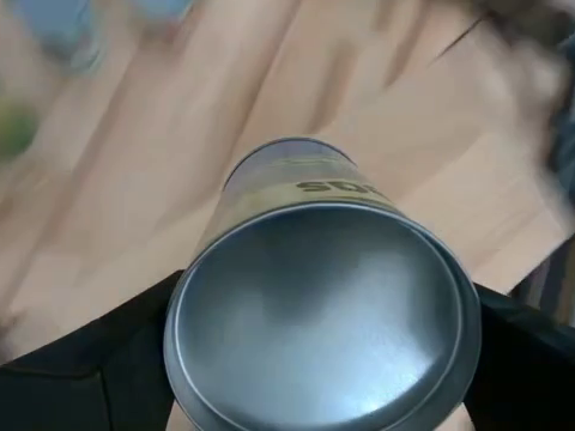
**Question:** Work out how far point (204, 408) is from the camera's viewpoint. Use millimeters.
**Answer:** 83 millimeters

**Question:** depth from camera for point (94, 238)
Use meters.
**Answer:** 0.384 meters

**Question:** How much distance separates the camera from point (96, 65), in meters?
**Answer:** 0.404 meters

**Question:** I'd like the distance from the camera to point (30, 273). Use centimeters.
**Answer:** 36.6 centimeters

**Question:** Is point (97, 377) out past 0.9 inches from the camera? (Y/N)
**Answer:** Y

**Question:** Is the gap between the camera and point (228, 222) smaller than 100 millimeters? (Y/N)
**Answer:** Y

